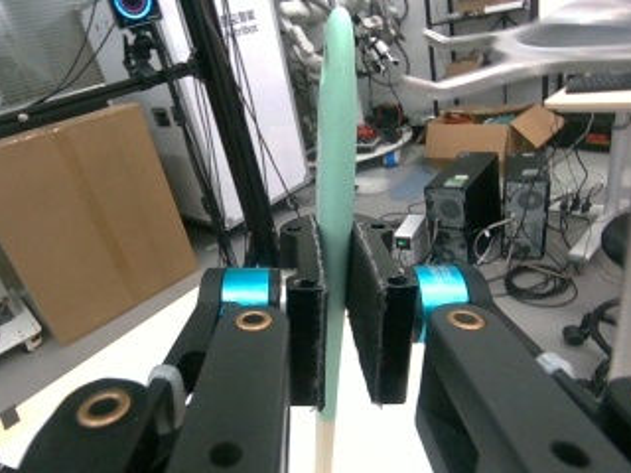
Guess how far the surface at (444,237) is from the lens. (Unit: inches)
71

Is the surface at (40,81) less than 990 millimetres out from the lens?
No

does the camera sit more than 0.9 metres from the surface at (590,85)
Yes

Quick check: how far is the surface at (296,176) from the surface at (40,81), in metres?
1.59

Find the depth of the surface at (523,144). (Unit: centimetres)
244

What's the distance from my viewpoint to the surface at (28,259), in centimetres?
168

